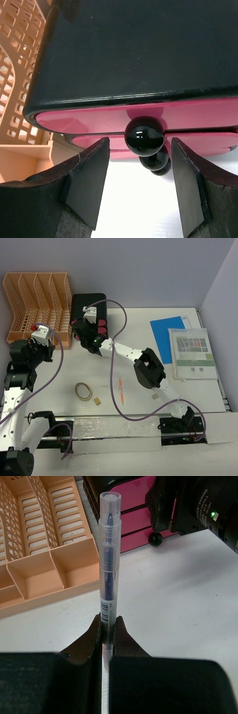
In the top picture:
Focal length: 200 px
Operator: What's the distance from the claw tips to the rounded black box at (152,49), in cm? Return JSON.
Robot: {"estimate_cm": 6.8}
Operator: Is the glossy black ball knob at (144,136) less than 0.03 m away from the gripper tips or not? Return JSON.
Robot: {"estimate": true}
